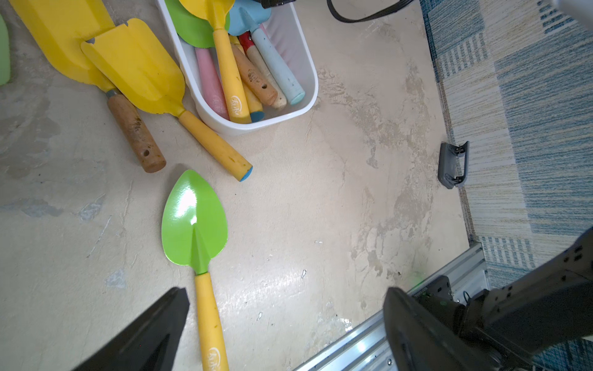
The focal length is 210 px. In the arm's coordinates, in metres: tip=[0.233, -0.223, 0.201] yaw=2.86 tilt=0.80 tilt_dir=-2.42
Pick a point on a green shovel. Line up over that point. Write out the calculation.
Green shovel: pixel (194, 221)
Where the gripper would land: (214, 250)
Offset right in the picture ~ -0.026 m
Offset up in the picture ~ 0.031 m
Picture right, in the arm's axes = (cos(yaw), sin(yaw)) = (cos(2.86), sin(2.86)) = (-0.961, 0.278)
Picture up, in the arm's axes = (-sin(yaw), cos(yaw)) = (-0.278, -0.961)
Move = offset right * picture right + offset up * picture up = -0.026 * (-0.961, 0.278) + 0.031 * (-0.278, -0.961) = (0.016, -0.037) m
Target = tip + move = (0.233, -0.223) + (0.016, -0.037) = (0.249, -0.260) m
Distance to move = sqrt(0.016**2 + (-0.037)**2) = 0.040 m
Lined up already (within 0.02 m)? 0.040 >= 0.02, so no
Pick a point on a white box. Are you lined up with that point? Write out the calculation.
White box: pixel (256, 127)
Where the gripper would land: (214, 250)
Offset right in the picture ~ 0.028 m
Offset up in the picture ~ 0.128 m
Picture right, in the arm's axes = (cos(yaw), sin(yaw)) = (cos(2.86), sin(2.86)) = (-0.961, 0.278)
Picture up, in the arm's axes = (-sin(yaw), cos(yaw)) = (-0.278, -0.961)
Move = offset right * picture right + offset up * picture up = 0.028 * (-0.961, 0.278) + 0.128 * (-0.278, -0.961) = (-0.062, -0.115) m
Target = tip + move = (0.233, -0.223) + (-0.062, -0.115) = (0.171, -0.338) m
Distance to move = sqrt((-0.062)**2 + (-0.115)**2) = 0.131 m
Lined up (within 0.02 m)? 0.131 >= 0.02, so no
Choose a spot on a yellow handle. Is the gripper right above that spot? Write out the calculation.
Yellow handle: pixel (214, 147)
Where the gripper would land: (214, 250)
Offset right in the picture ~ -0.010 m
Offset up in the picture ~ 0.114 m
Picture right, in the arm's axes = (cos(yaw), sin(yaw)) = (cos(2.86), sin(2.86)) = (-0.961, 0.278)
Picture up, in the arm's axes = (-sin(yaw), cos(yaw)) = (-0.278, -0.961)
Move = offset right * picture right + offset up * picture up = -0.010 * (-0.961, 0.278) + 0.114 * (-0.278, -0.961) = (-0.022, -0.112) m
Target = tip + move = (0.233, -0.223) + (-0.022, -0.112) = (0.211, -0.335) m
Distance to move = sqrt((-0.022)**2 + (-0.112)**2) = 0.114 m
Lined up (within 0.02 m)? 0.114 >= 0.02, so no
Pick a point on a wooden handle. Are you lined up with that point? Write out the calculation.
Wooden handle: pixel (136, 134)
Where the gripper would land: (214, 250)
Offset right in the picture ~ -0.085 m
Offset up in the picture ~ 0.112 m
Picture right, in the arm's axes = (cos(yaw), sin(yaw)) = (cos(2.86), sin(2.86)) = (-0.961, 0.278)
Picture up, in the arm's axes = (-sin(yaw), cos(yaw)) = (-0.278, -0.961)
Move = offset right * picture right + offset up * picture up = -0.085 * (-0.961, 0.278) + 0.112 * (-0.278, -0.961) = (0.051, -0.131) m
Target = tip + move = (0.233, -0.223) + (0.051, -0.131) = (0.284, -0.354) m
Distance to move = sqrt(0.051**2 + (-0.131)**2) = 0.141 m
Lined up (within 0.02 m)? 0.141 >= 0.02, so no
